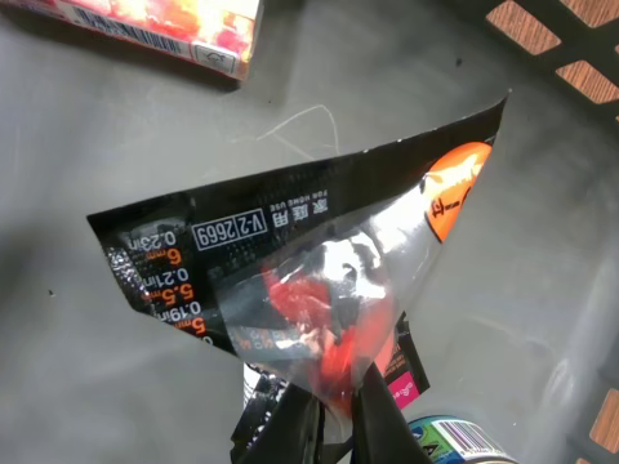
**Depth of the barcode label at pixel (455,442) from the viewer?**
I'd say 161 mm.

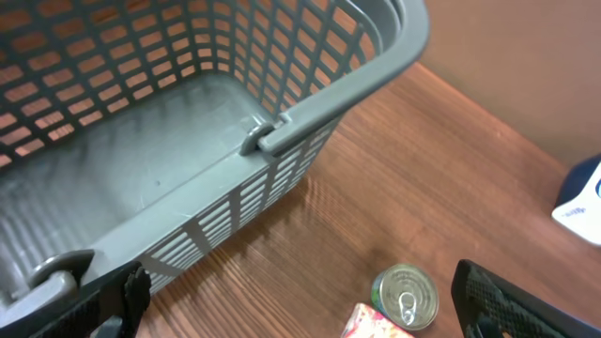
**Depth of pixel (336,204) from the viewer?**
I'd say 441 mm.

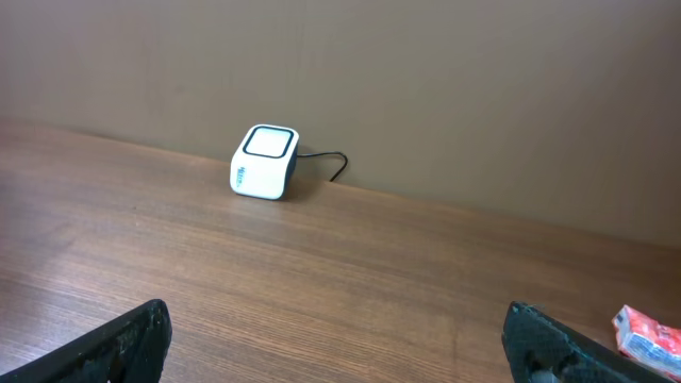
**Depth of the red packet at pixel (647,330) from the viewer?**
I'd say 335 mm.

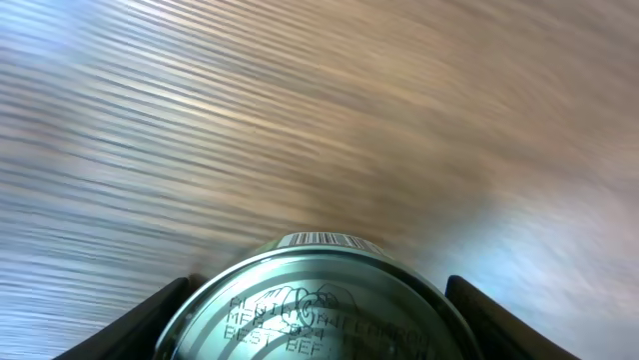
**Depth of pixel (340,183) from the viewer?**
I'd say 110 mm.

